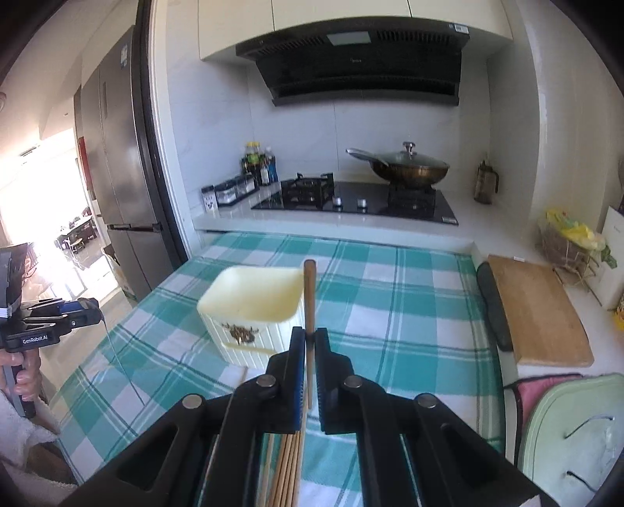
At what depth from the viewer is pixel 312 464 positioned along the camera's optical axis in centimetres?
23.9

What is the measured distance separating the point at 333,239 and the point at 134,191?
3.179 ft

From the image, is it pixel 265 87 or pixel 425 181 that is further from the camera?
pixel 265 87

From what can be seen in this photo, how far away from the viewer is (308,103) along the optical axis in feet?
3.341

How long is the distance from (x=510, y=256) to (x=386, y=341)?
1.454 feet

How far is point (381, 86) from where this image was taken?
2.578ft

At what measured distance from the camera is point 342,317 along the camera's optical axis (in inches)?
18.51

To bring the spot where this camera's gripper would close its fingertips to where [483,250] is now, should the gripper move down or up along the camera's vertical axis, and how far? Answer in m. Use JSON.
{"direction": "up", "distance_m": 0.086}

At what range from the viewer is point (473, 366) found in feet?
1.045

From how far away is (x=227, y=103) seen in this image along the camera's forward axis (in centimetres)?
93.5

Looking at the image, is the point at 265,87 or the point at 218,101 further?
the point at 265,87

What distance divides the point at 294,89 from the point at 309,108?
151 millimetres

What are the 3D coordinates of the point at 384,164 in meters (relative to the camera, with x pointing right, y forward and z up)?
(0.254, 0.713, 0.350)

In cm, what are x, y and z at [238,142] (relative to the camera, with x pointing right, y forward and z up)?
(-36.6, 109.5, 66.6)

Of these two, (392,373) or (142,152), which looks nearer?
(392,373)

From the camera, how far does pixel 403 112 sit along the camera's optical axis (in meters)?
0.887

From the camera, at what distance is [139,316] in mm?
509

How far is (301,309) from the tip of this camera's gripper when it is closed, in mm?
206

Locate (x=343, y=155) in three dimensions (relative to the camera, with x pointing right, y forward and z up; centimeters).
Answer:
(18.4, 111.9, 58.7)

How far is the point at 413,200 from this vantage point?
78.6 cm

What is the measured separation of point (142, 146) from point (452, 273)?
116.9 centimetres

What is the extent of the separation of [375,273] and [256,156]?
0.932m

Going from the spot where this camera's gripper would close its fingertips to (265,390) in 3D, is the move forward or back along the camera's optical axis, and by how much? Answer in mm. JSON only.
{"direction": "back", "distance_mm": 58}

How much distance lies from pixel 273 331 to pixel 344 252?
0.409 metres

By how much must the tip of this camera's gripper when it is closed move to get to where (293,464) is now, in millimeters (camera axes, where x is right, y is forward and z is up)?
(-21, 109, -221)

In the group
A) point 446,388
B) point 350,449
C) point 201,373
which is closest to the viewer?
point 350,449

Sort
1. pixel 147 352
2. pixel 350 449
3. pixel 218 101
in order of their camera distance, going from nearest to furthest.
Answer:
pixel 350 449 → pixel 147 352 → pixel 218 101
